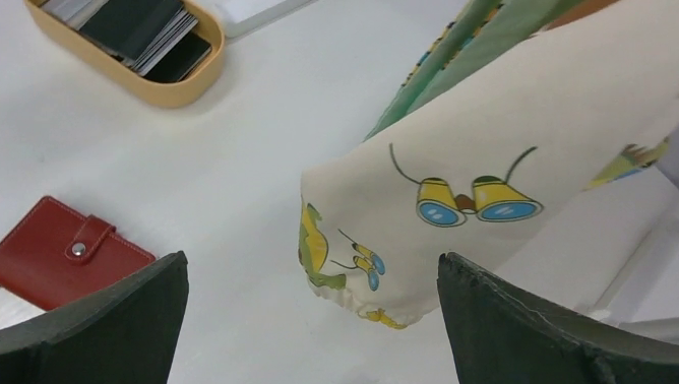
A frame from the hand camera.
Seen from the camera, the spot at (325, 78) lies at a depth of 48.3 cm.
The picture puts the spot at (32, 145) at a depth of 37.2 cm.
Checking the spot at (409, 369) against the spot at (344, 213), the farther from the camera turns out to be the spot at (409, 369).
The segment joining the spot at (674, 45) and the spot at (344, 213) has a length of 13.5 cm.
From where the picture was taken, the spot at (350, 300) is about 26.5 cm away.
